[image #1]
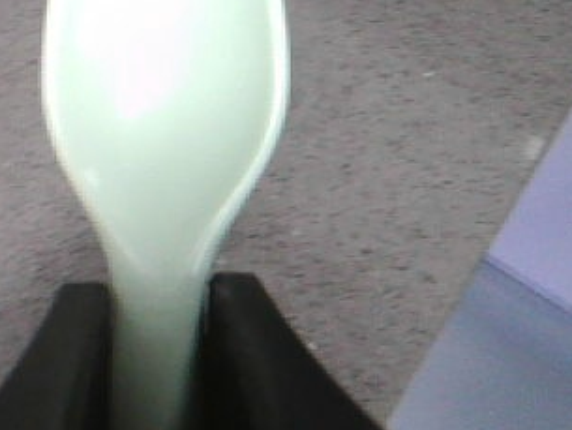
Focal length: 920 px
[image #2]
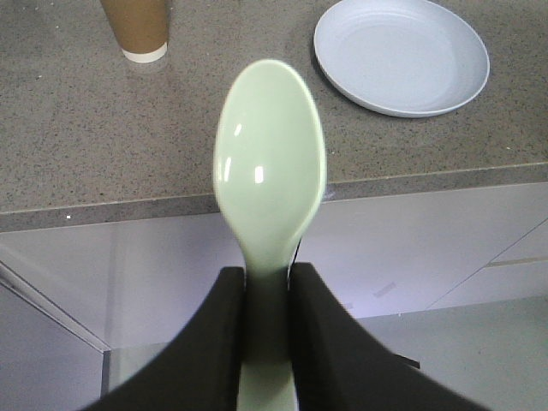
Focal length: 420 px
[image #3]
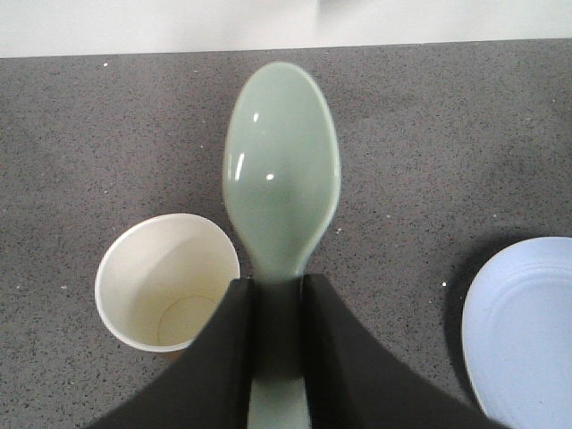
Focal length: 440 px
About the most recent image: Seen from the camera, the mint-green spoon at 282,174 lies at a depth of 125mm.
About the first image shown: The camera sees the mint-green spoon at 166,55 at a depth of 122mm.
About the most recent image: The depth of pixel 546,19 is 569mm.
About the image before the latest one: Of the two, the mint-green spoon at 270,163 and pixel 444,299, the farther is pixel 444,299.
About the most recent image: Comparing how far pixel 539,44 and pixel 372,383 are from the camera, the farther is pixel 539,44.
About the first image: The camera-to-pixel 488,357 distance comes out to 1332mm.
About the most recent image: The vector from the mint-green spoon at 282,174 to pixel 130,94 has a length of 444mm.
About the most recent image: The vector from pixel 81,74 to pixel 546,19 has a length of 594mm.
